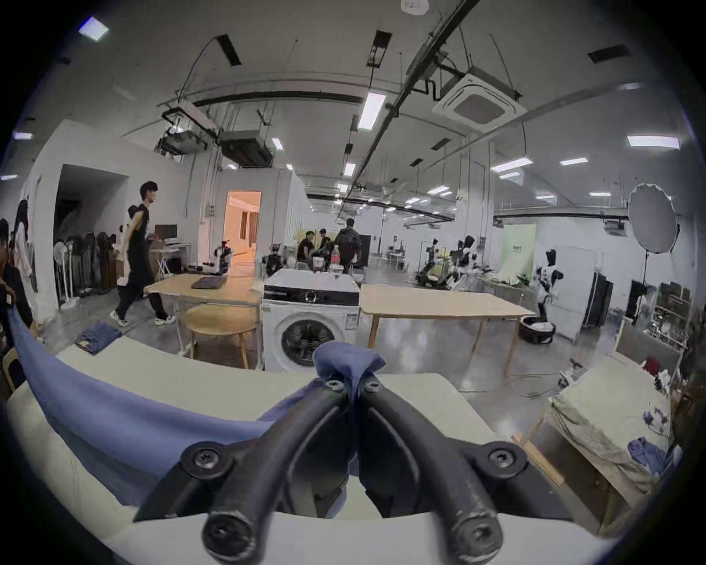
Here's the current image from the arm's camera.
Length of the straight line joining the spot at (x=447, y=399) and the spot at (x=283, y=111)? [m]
Approx. 7.74 m.
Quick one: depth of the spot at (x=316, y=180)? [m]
Approx. 8.27 m.
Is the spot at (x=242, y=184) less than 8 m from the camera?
Yes.
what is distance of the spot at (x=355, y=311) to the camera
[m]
Approx. 1.26 m.
